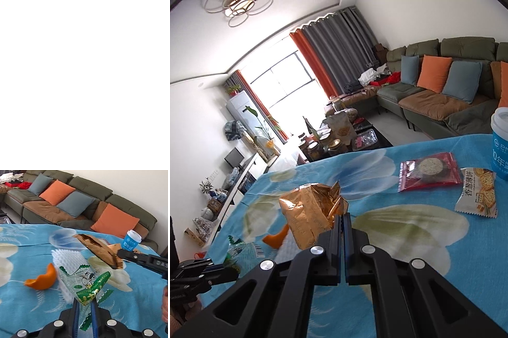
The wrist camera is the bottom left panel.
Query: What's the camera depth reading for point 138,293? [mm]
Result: 262mm
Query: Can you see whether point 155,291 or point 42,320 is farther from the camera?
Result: point 155,291
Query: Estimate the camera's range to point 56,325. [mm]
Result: 67mm
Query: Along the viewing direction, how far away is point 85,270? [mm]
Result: 137mm
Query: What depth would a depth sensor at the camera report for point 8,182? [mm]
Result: 1738mm
